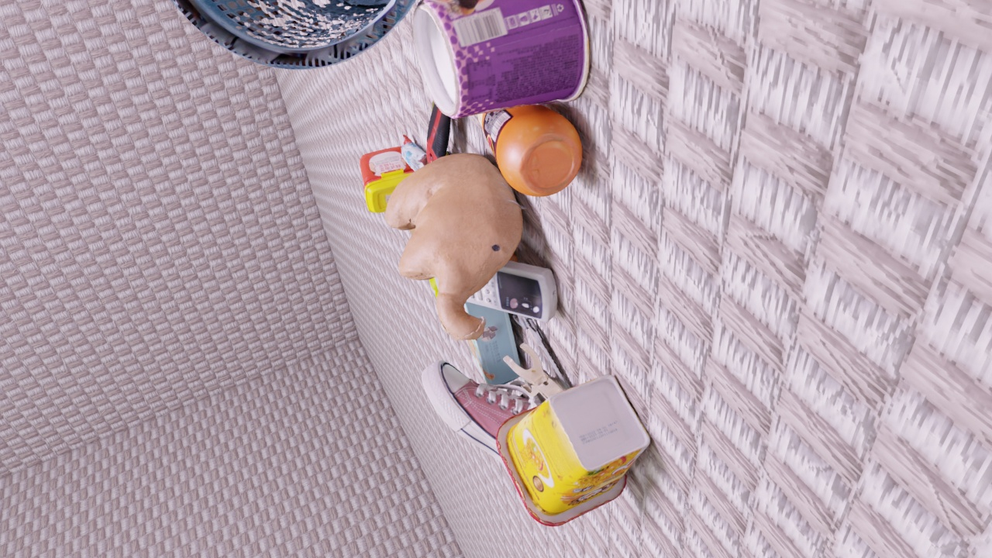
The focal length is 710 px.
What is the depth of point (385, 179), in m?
1.06
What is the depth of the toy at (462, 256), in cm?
72.2
